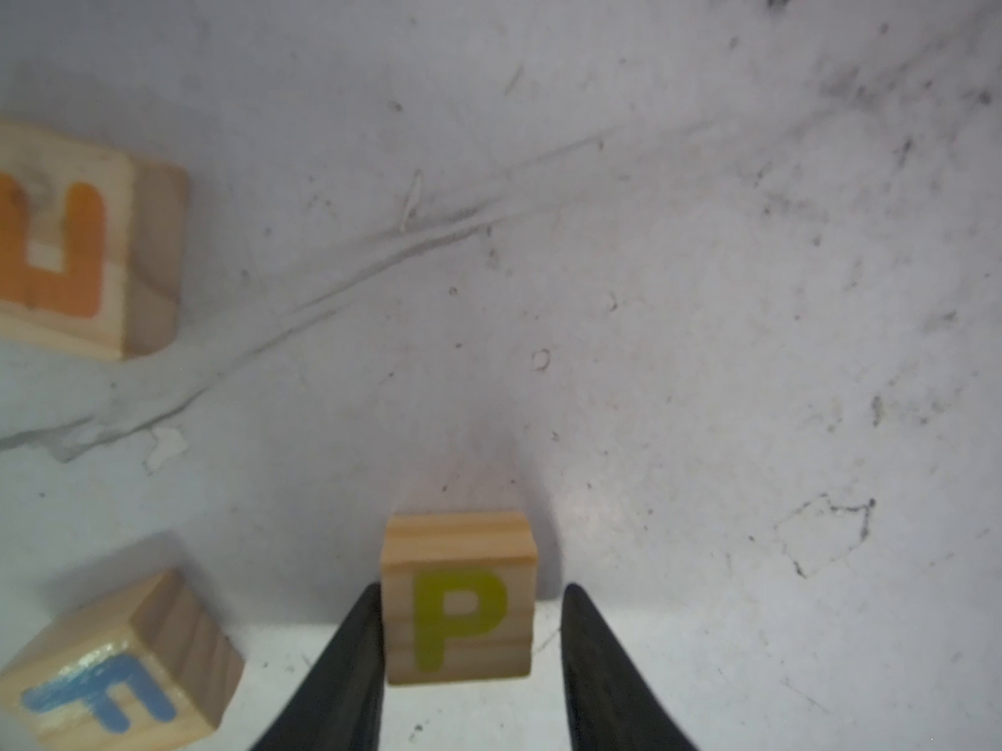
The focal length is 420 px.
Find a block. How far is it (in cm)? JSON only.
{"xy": [39, 220], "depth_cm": 6.0}
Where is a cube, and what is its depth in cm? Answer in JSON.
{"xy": [457, 561], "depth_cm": 8.0}
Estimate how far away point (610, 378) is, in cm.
8.9
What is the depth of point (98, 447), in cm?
8.3
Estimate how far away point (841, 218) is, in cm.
8.4
